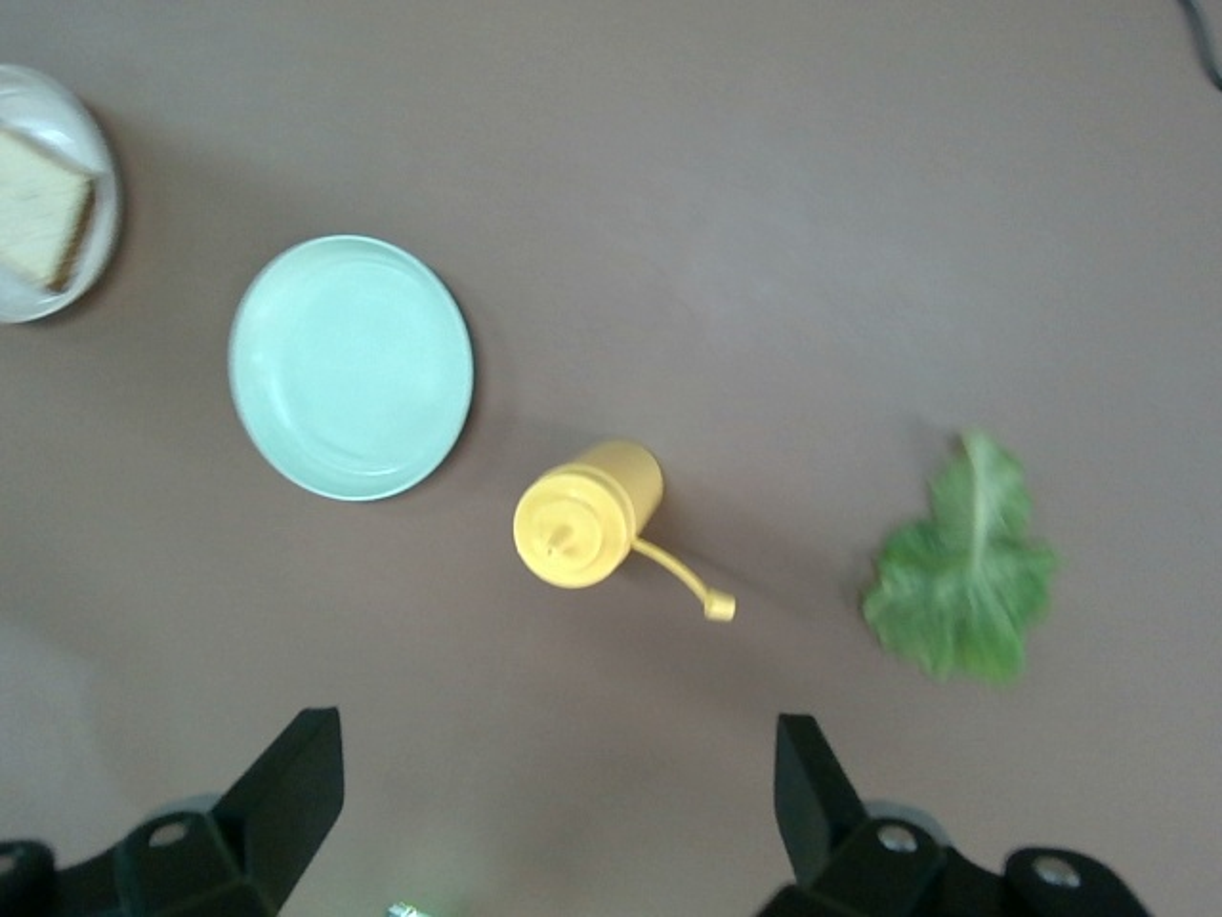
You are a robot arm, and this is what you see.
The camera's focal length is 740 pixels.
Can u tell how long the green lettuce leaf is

15.9 cm

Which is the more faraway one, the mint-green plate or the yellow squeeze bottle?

the mint-green plate

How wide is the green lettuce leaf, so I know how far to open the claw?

10.6 cm

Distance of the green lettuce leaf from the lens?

49.8 cm

